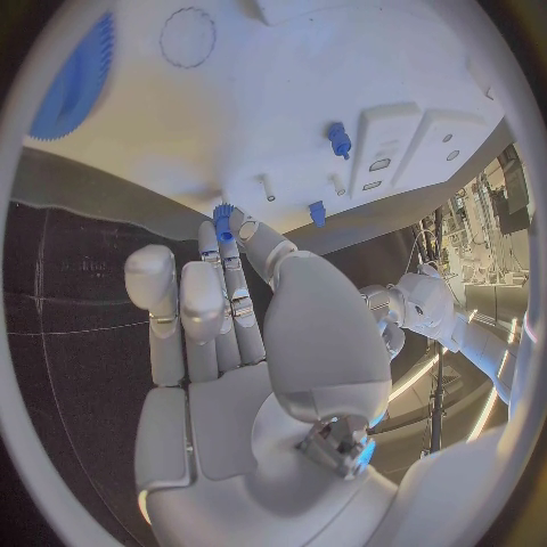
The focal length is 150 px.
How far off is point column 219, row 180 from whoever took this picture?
Close to 11.7 cm.
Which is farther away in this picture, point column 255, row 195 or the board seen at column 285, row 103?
I'd go with point column 255, row 195.
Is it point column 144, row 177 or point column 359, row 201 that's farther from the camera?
I'd go with point column 359, row 201.
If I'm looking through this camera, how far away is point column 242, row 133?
Its depth is about 8.3 cm.
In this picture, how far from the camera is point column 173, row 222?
Roughly 15.4 cm from the viewpoint.
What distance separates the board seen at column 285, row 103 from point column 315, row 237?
30.4 cm
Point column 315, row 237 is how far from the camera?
Somewhere near 35.4 cm.
